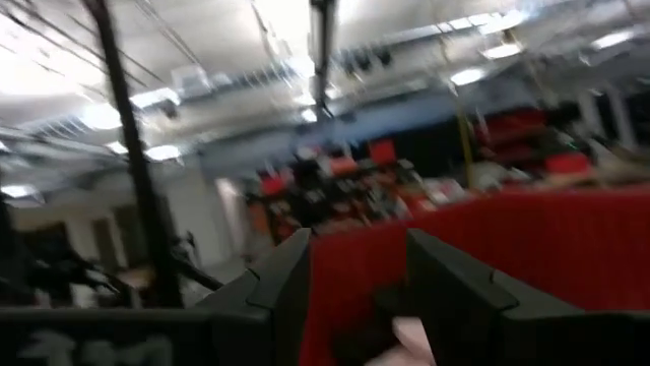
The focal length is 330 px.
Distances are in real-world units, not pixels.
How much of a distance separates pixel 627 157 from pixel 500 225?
8.694 feet

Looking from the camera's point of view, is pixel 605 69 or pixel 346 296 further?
pixel 605 69

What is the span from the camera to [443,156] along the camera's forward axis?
16.318 feet

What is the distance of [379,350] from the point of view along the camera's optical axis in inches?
19.51

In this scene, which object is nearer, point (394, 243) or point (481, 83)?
point (394, 243)

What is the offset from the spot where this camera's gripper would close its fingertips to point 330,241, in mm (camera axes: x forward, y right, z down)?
(479, -2, 81)

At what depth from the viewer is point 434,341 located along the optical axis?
85mm

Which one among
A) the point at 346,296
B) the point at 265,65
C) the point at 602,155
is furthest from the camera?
the point at 265,65

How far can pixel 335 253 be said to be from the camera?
588 millimetres

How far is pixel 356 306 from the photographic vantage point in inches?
23.07

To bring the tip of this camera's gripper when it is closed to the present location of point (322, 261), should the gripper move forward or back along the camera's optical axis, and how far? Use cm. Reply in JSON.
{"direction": "forward", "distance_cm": 47.7}

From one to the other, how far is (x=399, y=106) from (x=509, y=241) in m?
4.734

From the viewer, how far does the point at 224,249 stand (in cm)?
517.5

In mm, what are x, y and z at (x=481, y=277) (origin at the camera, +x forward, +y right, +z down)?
(70, 33, 20)

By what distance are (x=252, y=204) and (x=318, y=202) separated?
240.8 centimetres

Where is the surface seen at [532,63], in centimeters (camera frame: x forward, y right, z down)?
(515.4, 325.2, -191.8)

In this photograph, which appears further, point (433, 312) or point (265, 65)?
point (265, 65)

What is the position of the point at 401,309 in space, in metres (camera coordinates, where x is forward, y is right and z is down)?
(0.473, 0.109, 0.178)

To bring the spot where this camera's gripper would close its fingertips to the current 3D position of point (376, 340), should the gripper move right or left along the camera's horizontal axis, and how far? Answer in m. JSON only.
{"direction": "right", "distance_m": 0.066}

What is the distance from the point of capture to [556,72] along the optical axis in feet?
16.781

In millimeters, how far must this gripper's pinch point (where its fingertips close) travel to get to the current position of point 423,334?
347

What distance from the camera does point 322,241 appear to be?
588 millimetres

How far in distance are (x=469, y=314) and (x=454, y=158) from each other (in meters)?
5.279

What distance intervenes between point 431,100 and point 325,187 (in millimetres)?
4872

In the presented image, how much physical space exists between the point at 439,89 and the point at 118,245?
211.43 inches

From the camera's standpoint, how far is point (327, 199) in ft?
2.145

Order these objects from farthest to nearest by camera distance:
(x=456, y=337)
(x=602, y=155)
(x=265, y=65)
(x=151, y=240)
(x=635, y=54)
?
(x=635, y=54) > (x=265, y=65) > (x=602, y=155) > (x=151, y=240) > (x=456, y=337)
